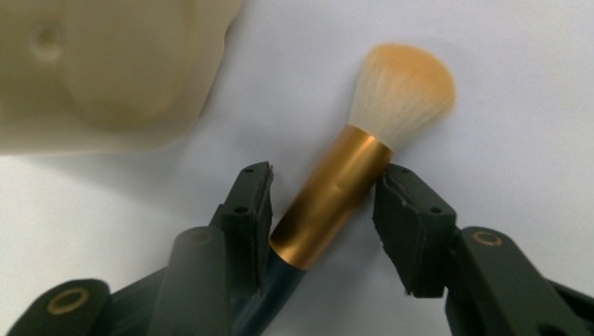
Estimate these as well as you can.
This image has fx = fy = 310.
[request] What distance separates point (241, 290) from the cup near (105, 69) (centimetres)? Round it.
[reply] Approximately 5 cm.
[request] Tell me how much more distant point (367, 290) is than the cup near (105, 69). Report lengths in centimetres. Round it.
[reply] Around 6 cm deeper.
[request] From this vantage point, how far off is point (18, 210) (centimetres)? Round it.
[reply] Maybe 12 cm.
